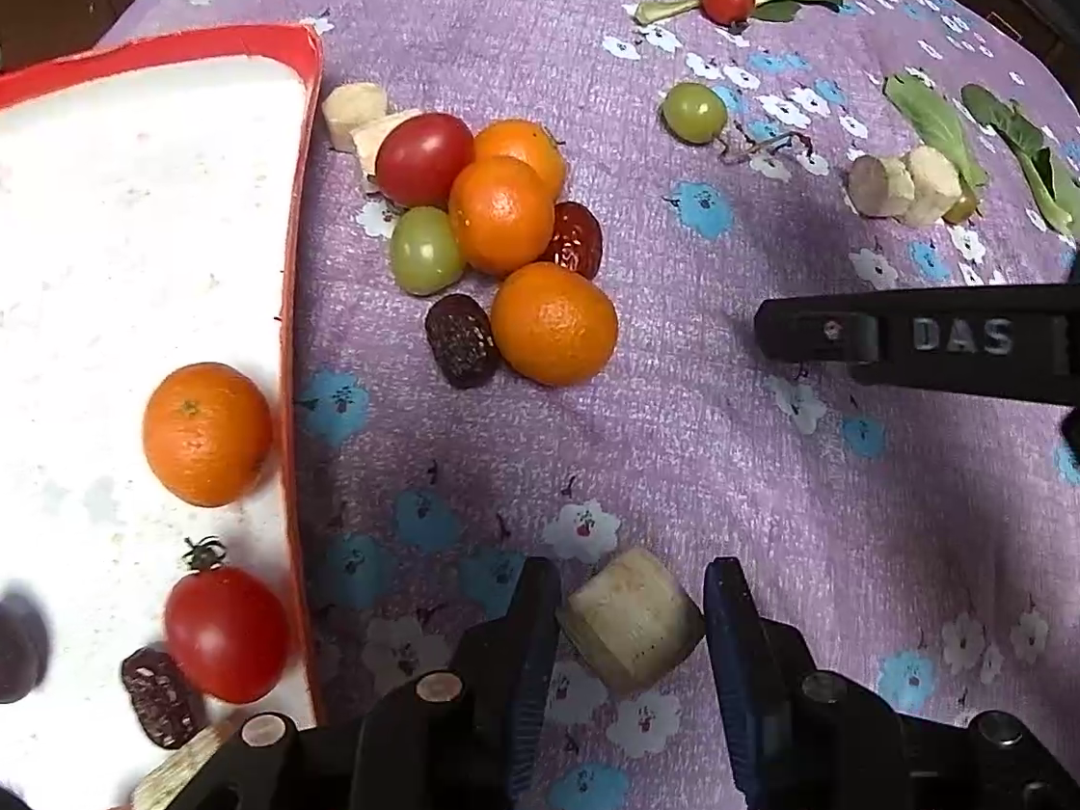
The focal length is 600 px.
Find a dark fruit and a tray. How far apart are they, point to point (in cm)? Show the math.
Dark fruit: at (458, 332), depth ~ 16.1 cm
Tray: at (158, 162), depth ~ 15.4 cm
Offset in the image plane ~ 14.8 cm
Depth offset = 16.1 - 15.4 = 0.7 cm
Straight-line distance = sqrt(offset in the image plane**2 + depth offset**2) = sqrt(14.8**2 + 0.7**2) = 14.8 cm
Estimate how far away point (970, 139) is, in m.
0.343
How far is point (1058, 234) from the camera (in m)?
0.339
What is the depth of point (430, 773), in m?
0.061
